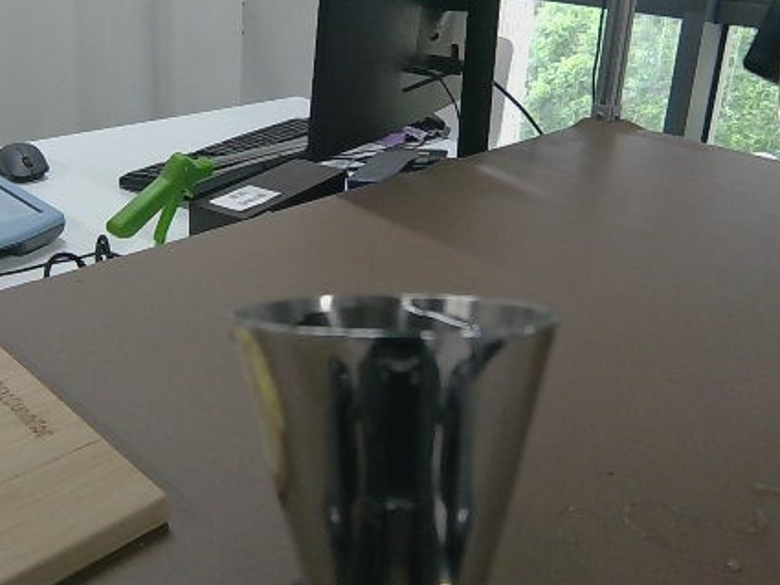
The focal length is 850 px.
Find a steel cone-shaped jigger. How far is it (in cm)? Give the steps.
Pixel: (395, 400)
Edge pixels: (267, 451), (520, 451)
Apparent size = 520 − 267 = 253 px
Actual size ≈ 3.5 cm
Distance = focal length × actual size ÷ apparent size = 850 × 3.5 ÷ 253 = 11.8 cm
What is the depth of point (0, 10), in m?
2.628
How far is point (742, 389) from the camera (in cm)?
59.2
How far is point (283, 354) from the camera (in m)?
0.109
